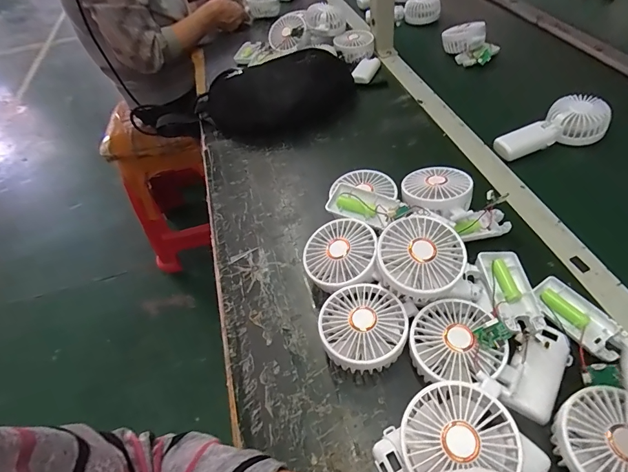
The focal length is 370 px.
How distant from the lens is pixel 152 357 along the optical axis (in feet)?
4.198

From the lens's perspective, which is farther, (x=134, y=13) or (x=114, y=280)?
(x=114, y=280)

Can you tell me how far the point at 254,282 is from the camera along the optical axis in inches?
18.48

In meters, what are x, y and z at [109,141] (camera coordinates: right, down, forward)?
(-0.606, -0.280, 1.176)

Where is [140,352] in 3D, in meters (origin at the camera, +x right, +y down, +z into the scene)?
(-0.583, 0.397, 1.315)

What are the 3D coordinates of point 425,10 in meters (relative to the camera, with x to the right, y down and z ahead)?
(0.289, -0.579, 0.950)

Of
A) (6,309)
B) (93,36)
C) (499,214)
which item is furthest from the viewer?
(6,309)

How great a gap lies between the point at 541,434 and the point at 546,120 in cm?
49.3

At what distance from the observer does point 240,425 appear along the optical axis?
0.360 meters

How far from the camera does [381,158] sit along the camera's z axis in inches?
24.39

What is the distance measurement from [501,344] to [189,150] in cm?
109.3

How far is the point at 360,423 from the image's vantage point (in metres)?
0.342

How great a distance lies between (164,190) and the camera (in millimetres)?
1799

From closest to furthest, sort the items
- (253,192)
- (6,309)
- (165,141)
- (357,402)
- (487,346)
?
(487,346) < (357,402) < (253,192) < (165,141) < (6,309)

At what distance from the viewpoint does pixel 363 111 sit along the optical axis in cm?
69.7

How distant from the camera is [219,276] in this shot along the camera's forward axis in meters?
0.485

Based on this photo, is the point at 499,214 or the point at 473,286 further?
the point at 499,214

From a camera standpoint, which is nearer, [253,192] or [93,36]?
[253,192]

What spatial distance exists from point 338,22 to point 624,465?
0.896 m

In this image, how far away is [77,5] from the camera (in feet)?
3.268

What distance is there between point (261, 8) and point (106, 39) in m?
0.418

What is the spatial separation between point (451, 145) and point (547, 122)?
0.162 metres

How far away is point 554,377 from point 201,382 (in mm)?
1037
